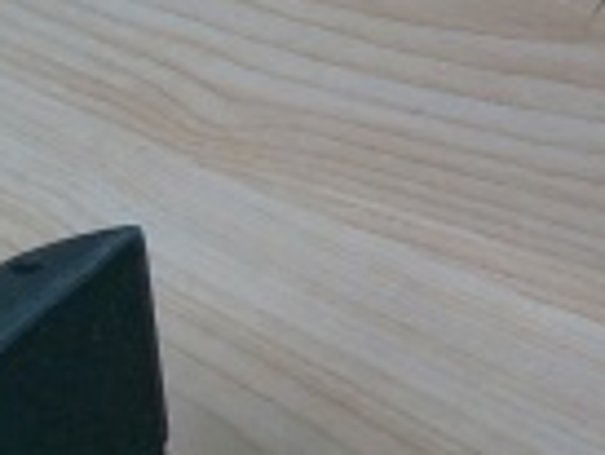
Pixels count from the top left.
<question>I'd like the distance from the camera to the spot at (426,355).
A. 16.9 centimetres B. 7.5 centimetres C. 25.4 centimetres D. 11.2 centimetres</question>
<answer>A</answer>
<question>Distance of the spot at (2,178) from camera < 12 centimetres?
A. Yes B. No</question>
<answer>B</answer>
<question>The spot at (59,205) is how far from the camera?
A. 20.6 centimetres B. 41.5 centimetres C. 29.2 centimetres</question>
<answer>A</answer>
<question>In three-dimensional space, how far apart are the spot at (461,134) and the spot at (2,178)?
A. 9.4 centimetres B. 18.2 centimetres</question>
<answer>A</answer>
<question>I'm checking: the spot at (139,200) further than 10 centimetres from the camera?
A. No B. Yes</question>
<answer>B</answer>
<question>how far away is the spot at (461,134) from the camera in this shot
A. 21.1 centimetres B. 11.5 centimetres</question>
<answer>A</answer>
